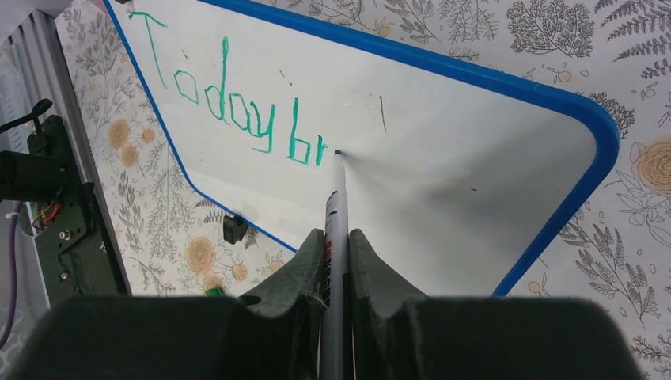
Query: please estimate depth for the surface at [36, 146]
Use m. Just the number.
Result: 0.498
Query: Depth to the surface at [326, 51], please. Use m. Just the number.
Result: 0.152
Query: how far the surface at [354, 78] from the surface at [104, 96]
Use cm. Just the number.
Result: 46.9
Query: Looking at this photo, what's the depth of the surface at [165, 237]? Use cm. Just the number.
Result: 40.4
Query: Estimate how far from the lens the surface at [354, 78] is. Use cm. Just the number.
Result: 15.3
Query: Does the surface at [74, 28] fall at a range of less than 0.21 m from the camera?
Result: No.
